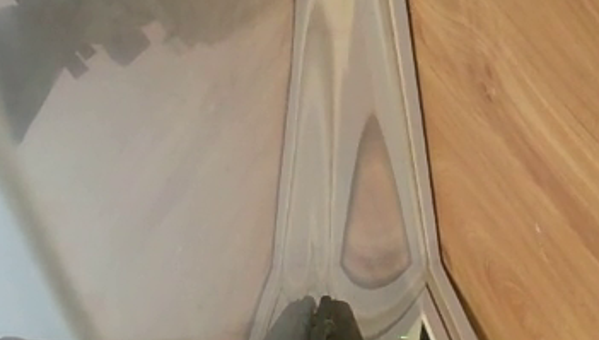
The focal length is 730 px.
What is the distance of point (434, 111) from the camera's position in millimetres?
349

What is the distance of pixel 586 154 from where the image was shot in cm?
20.1

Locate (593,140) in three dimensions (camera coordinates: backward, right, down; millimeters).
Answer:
(-196, 80, -8)

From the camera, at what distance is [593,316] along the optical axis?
230 mm

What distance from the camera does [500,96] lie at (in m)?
0.26

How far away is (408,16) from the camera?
34.4cm

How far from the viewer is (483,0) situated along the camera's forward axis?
0.804ft

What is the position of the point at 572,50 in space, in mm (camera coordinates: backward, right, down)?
(-193, 73, -32)

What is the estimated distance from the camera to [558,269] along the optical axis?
0.25 meters

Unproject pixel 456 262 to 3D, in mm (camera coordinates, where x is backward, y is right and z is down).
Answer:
(-397, 87, 51)

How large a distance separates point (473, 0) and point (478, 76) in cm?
3.0

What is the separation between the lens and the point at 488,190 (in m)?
0.30

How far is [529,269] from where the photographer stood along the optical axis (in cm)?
27.7
